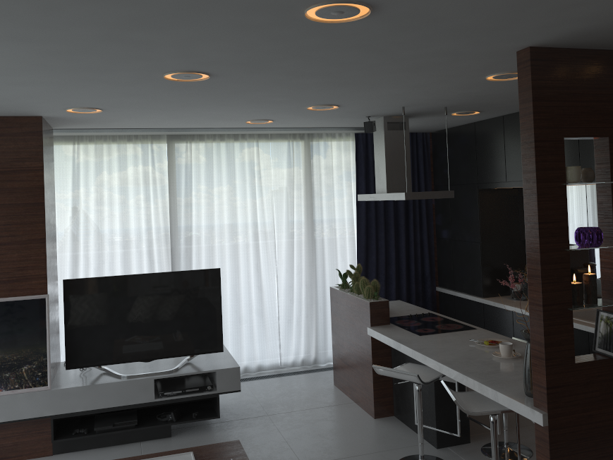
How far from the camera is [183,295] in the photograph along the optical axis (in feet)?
17.1

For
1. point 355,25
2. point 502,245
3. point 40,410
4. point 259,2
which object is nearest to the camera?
point 259,2

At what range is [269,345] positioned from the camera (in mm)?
6812

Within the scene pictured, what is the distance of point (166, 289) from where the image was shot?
5.17 metres

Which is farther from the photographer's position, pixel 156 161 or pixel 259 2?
pixel 156 161

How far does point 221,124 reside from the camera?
5.66 m

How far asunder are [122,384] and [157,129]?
230 cm

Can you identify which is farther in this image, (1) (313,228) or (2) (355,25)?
(1) (313,228)

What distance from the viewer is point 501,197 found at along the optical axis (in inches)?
251

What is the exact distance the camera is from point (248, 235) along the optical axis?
6.70 metres

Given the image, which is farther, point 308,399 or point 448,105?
point 308,399

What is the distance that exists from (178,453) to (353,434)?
159cm

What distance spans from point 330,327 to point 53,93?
4.18m

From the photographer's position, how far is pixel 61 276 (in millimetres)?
6214

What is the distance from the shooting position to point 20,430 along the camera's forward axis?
4772 mm

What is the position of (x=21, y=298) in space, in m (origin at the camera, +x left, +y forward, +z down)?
(2.11, 4.71, 0.50)

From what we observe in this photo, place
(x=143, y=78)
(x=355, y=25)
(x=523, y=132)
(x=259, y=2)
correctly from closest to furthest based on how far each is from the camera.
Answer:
(x=259, y=2)
(x=355, y=25)
(x=523, y=132)
(x=143, y=78)

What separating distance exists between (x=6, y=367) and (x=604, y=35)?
14.7 feet

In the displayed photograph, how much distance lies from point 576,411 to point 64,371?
397cm

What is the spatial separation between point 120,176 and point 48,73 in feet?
10.4

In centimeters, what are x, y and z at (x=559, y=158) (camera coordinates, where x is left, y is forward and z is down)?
(-126, 305, -36)

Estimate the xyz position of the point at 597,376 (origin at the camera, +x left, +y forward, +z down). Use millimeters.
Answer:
(-1455, 3156, 730)

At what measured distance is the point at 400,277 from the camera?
7181 mm
